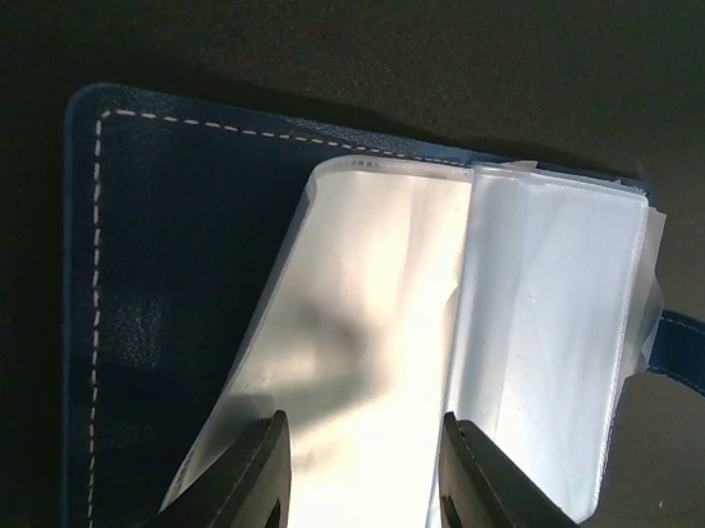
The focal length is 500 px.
So how far away from us is the spot at pixel [429, 197] in this picture?
10.5 cm
Taking 20 cm as the threshold, is the spot at pixel [87, 462] beyond it from the camera? (yes/no)
No
Need depth of the spot at pixel [665, 371] from the camera.
15.6 cm
What's the camera's distance to the spot at pixel [188, 366]?
9.0 cm
Between the spot at pixel [665, 371] and the spot at pixel [87, 462], what's the distance?
16.1 cm
